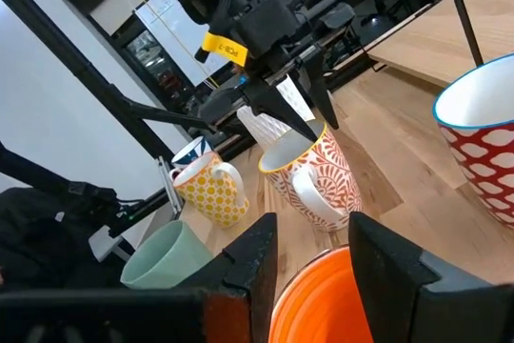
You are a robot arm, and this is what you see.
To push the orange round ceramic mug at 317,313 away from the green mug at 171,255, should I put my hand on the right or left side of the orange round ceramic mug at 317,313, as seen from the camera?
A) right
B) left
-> B
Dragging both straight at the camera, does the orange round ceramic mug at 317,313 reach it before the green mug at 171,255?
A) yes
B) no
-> A
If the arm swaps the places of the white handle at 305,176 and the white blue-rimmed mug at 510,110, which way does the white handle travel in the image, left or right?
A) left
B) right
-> B
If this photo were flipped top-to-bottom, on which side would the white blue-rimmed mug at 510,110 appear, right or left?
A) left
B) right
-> B
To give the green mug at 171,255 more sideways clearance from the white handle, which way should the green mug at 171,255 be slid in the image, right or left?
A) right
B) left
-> B
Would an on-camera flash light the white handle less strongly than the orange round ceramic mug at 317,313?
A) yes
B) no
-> A
